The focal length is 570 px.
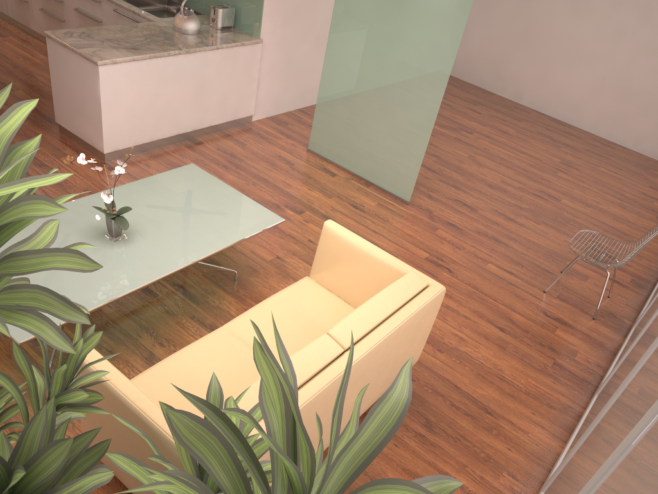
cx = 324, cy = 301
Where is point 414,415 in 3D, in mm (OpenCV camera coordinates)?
(549, 695, 3491)

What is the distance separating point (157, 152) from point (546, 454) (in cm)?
428

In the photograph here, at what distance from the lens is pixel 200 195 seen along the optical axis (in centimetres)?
392

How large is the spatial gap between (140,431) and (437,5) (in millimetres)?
4479

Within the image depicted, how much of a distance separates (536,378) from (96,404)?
2908mm

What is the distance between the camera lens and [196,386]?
110 inches

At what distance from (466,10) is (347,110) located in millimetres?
1473

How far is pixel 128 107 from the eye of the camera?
197 inches

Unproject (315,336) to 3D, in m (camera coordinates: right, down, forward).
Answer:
(-0.06, 0.19, 3.25)

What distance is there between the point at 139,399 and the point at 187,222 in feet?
5.50

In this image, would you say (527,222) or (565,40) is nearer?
(527,222)

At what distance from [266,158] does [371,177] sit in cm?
109

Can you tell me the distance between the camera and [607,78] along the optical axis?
801 centimetres

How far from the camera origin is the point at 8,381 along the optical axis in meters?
1.73

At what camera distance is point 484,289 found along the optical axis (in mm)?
4699

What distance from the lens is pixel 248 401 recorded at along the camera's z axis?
2.26 meters

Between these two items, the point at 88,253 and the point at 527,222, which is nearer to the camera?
the point at 88,253

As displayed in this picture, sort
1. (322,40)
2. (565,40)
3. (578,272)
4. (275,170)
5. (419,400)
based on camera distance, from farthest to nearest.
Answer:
1. (565,40)
2. (322,40)
3. (275,170)
4. (578,272)
5. (419,400)

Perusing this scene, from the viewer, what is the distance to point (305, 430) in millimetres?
822

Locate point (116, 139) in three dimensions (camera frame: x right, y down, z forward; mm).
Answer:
(-1864, -1452, 5079)

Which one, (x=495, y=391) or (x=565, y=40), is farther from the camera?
(x=565, y=40)

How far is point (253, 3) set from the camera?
5.71 m

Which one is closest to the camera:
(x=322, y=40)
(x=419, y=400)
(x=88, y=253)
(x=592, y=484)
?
(x=592, y=484)
